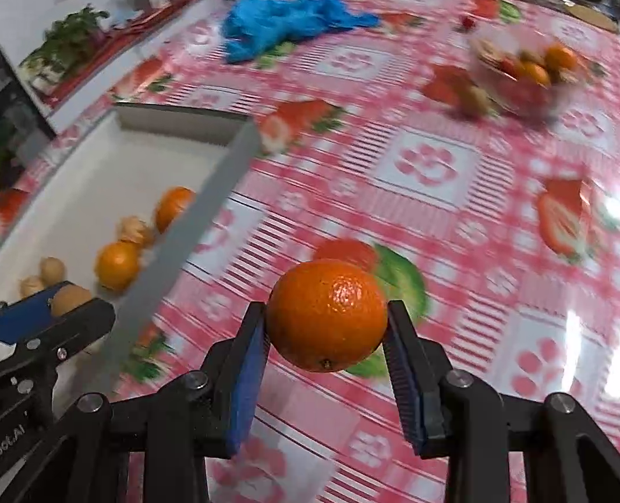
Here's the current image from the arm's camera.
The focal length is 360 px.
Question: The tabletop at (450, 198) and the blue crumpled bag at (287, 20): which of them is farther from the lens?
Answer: The blue crumpled bag is deeper.

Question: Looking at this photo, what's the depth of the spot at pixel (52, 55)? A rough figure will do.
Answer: Around 114 centimeters.

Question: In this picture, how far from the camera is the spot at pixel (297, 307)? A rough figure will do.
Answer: Depth: 10 centimeters.

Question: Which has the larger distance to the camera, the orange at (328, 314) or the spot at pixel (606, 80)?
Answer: I'd go with the spot at pixel (606, 80).

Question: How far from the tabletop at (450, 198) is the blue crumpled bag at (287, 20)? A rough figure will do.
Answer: Just about 32 centimeters.

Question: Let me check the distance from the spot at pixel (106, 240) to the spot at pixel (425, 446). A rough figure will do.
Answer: 30 centimeters

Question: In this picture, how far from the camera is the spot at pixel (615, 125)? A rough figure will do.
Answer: Roughly 24 centimeters from the viewpoint.

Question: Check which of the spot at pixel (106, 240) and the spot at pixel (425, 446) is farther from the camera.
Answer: The spot at pixel (106, 240) is more distant.

